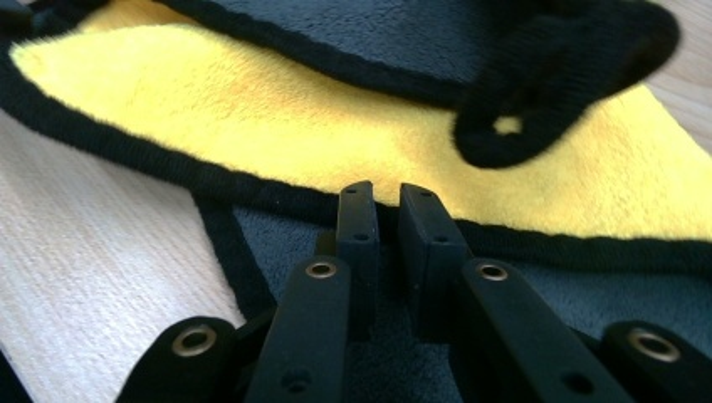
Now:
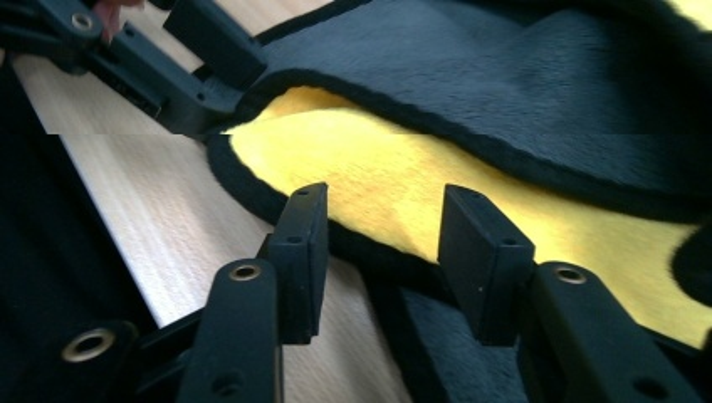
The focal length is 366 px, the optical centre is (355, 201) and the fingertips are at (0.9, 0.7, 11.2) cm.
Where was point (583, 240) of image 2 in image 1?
[427, 141]
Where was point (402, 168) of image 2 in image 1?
[224, 83]
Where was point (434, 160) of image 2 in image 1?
[261, 73]
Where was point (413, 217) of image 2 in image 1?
[244, 135]
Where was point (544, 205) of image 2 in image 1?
[391, 112]
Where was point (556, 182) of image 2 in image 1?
[393, 85]
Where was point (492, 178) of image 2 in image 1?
[331, 90]
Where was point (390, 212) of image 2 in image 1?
[215, 130]
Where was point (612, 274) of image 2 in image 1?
[452, 170]
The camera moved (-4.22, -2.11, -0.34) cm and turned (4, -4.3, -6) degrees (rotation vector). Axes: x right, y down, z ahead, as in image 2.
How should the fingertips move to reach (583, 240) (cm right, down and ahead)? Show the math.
Match in image 1: (427, 141)
Lens distortion: small
Corrected for the turn = (427, 141) rotated by (-4, 4.3, 6) degrees = (460, 175)
Shift in x = 460 − 583 = -123 px
Pixels from centre = 460 − 355 = 105 px
Depth = (focal length × move right − pixels from centre × move ahead) / shift = (366 × (-4.22) − 105 × (-0.34)) / (-123) = (-1544.52 − (-35.7)) / (-123) = -1508.82 / (-123) = 12.3 cm
Right of the camera = (x − centre x) × depth / focal length = (583 − 355) × 12.3 / 366 = 7.7 cm
Down from the camera = (y − centre y) × depth / focal length = (240 − 201) × 12.3 / 366 = 1.3 cm
Offset = (right, down, depth) − fingertips = (7.7, 1.3, 12.3) − (0.9, 0.7, 11.2) = (6.8, 0.6, 1.1) cm
Between the fingers? no
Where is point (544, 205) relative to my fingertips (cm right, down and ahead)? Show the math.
Match in image 1: (391, 112)
Lens distortion: small
Corrected for the turn = (391, 112) rotated by (-4, 4.3, 6) degrees = (426, 143)
Shift in x = 426 − 544 = -118 px
Pixels from centre = 426 − 355 = 71 px
Depth = (focal length × move right − pixels from centre × move ahead) / shift = (366 × (-4.22) − 71 × (-0.34)) / (-118) = (-1544.52 − (-24.14)) / (-118) = -1520.38 / (-118) = 12.9 cm
Right of the camera = (x − centre x) × depth / focal length = (544 − 355) × 12.9 / 366 = 6.7 cm
Down from the camera = (y − centre y) × depth / focal length = (205 − 201) × 12.9 / 366 = 0.1 cm
Offset = (right, down, depth) − fingertips = (6.7, 0.1, 12.9) − (0.9, 0.7, 11.2) = (5.8, -0.6, 1.7) cm
Between the fingers? no
